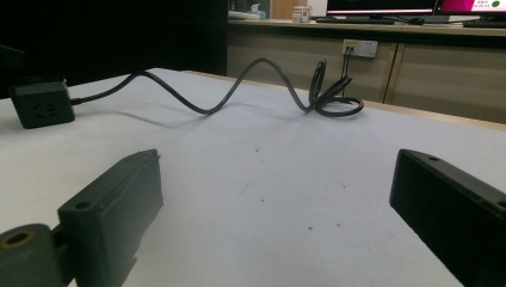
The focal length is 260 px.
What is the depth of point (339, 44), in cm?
136.3
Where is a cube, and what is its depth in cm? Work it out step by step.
Location: (43, 104)
Opposite edges: (38, 82), (45, 125)
Apparent size = sqrt((45 - 38)**2 + (125 - 82)**2) = 44 px
Real size ~ 5.7 cm
Distance from the camera = focal length * real size / apparent size = 260 * 5.7 / 44 = 33.7 cm
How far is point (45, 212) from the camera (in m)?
0.204
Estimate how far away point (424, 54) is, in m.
1.188
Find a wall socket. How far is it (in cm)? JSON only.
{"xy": [357, 46], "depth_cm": 130.6}
